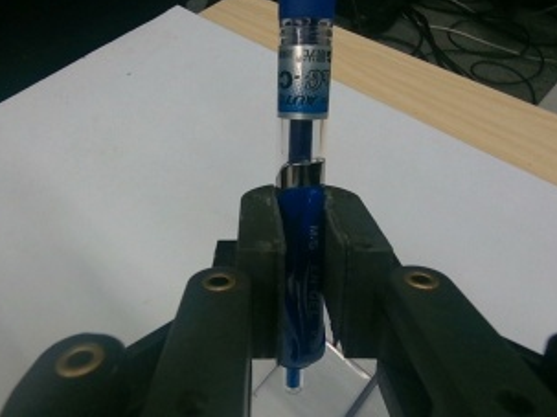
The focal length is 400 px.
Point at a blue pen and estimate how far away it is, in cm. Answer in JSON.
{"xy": [309, 17], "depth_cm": 8.5}
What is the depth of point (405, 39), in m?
1.44
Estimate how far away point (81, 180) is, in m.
0.28
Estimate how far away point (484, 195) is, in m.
0.25
